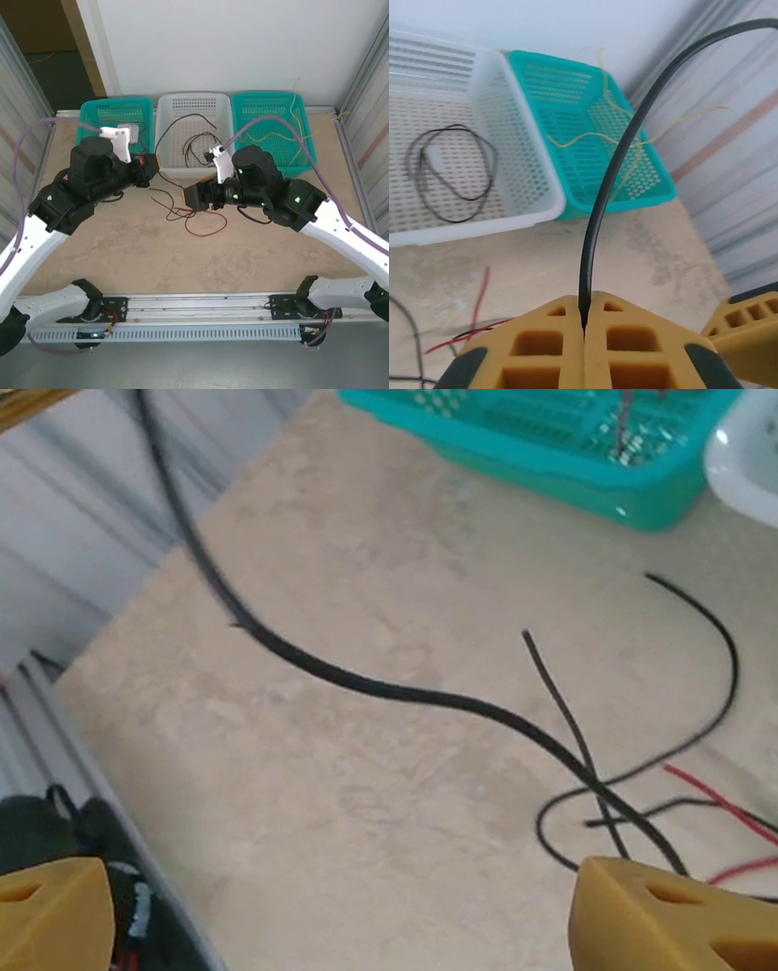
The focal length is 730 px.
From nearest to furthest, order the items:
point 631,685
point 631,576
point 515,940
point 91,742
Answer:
point 515,940 → point 631,685 → point 631,576 → point 91,742

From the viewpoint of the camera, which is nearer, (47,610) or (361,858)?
(361,858)

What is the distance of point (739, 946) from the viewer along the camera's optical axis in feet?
0.25

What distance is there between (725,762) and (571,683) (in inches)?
3.68

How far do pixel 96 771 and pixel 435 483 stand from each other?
36.1 cm

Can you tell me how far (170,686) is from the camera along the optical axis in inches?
23.36

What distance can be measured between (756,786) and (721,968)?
34.5cm

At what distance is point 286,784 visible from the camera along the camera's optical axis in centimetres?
50.2

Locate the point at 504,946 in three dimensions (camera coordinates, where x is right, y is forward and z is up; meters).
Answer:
(0.061, 0.398, -0.141)

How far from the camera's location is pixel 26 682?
684 millimetres

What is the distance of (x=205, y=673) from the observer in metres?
0.58

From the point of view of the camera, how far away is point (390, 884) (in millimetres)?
440

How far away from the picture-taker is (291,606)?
57.1 centimetres

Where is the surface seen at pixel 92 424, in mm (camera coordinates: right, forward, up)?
(-270, 628, 233)

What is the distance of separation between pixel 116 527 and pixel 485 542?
1.269 feet

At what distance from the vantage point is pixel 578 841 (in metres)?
0.40

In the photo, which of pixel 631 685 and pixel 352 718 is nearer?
pixel 631 685

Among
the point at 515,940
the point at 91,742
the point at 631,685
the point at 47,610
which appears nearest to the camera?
the point at 515,940

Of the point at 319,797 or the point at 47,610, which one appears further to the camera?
the point at 47,610

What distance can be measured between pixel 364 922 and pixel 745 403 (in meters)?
0.34

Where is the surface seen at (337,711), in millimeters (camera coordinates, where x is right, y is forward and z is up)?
(-36, 509, -21)

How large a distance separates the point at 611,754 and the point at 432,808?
108 mm

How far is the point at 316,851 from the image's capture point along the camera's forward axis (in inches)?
18.50
